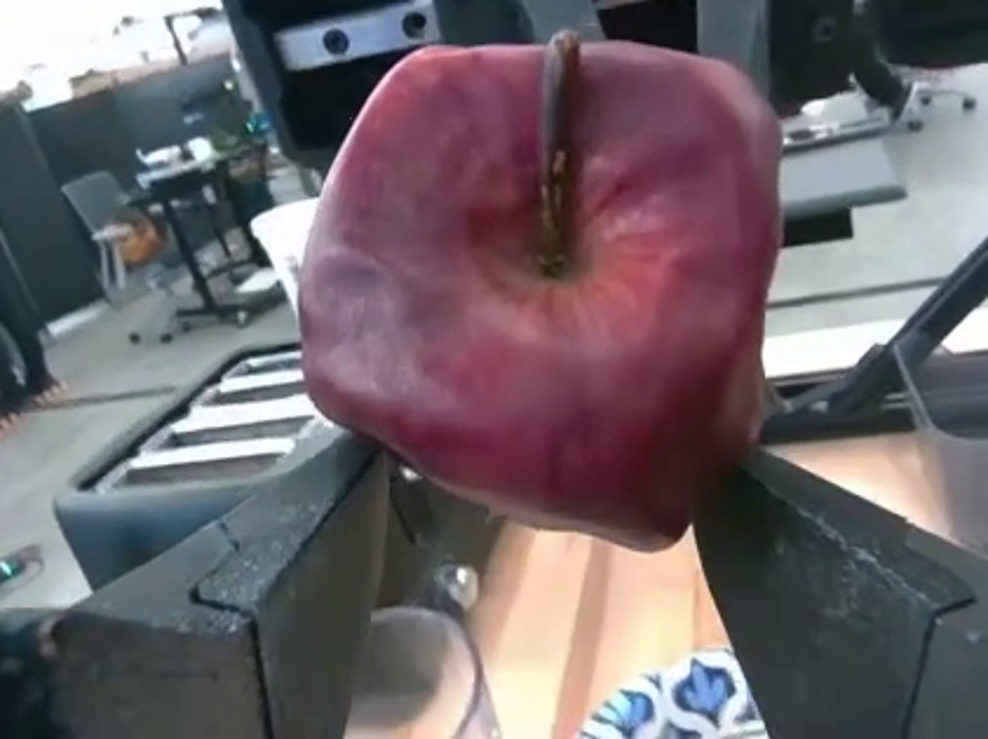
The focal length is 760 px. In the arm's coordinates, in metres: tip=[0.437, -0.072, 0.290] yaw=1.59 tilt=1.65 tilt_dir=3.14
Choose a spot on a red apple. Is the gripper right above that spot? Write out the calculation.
Red apple: pixel (533, 280)
Going straight down, the gripper lands at: (541, 456)
Gap right in the image ≈ 0.004 m
Gap up in the image ≈ -0.015 m (as if seen from straight overhead; perspective puts the point's pixel above the landing spot)
Image right, in the arm's axes = (cos(yaw), sin(yaw)) = (cos(1.59), sin(1.59)) = (-0.019, 1.000)
Image up, in the arm's axes = (-sin(yaw), cos(yaw)) = (-1.000, -0.019)
Move = gap right × image right + gap up × image up = 0.004 × (-0.019, 1.000) + (-0.015) × (-1.000, -0.019) = (0.015, 0.004) m
Target = tip + move = (0.437, -0.072) + (0.015, 0.004) = (0.452, -0.068) m
Distance to move = √(0.015² + 0.004²) = 0.016 m
Lined up (within 0.02 m)? 0.016 < 0.02, so yes
